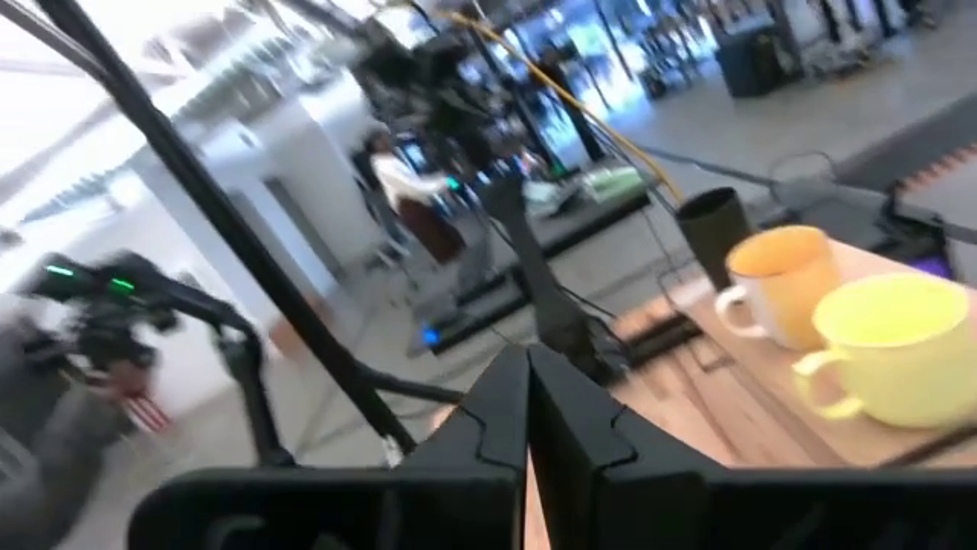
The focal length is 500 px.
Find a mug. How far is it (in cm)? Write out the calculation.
Position in the image: (893, 320)
Edges: (884, 275), (884, 422)
Span in the image = 422 - 275 = 147 px
True span ≈ 11.4 cm
Depth = focal length * true span / span in the image = 500 * 11.4 / 147 = 38.8 cm
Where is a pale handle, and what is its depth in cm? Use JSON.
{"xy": [843, 410], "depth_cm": 40.7}
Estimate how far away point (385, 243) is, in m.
5.19
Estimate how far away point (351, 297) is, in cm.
523.9
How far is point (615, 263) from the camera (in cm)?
289.5
